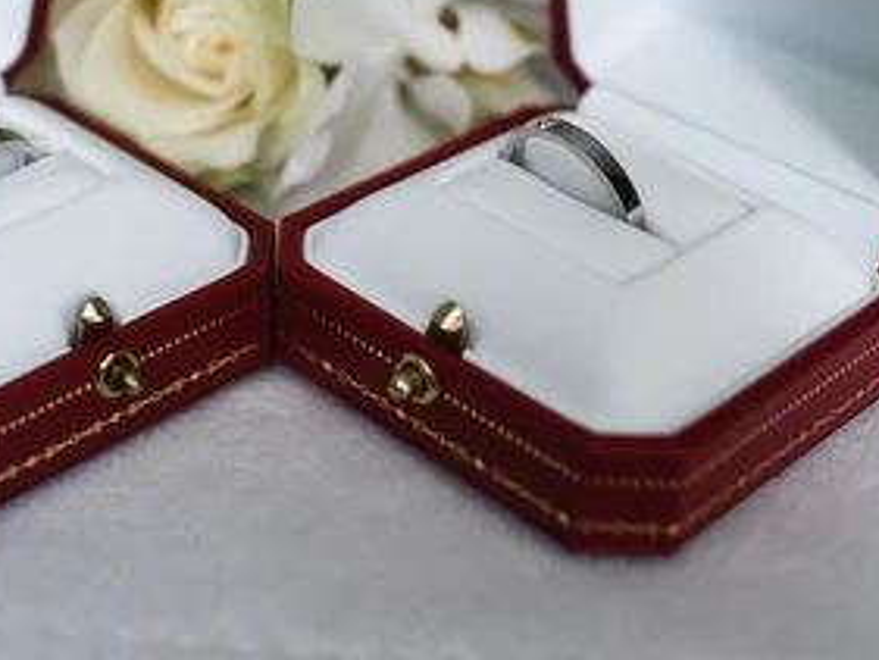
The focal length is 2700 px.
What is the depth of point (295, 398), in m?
0.340
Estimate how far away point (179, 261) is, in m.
0.337
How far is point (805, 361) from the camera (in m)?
0.319
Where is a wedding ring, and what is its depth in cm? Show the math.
Pixel: (577, 167)
Endpoints: (517, 132), (642, 211)
Apparent size = √((642 - 517)² + (211 - 132)²) = 148 px
True size ≈ 1.9 cm
Distance = focal length · true size / apparent size = 2700 · 1.9 / 148 = 34.7 cm
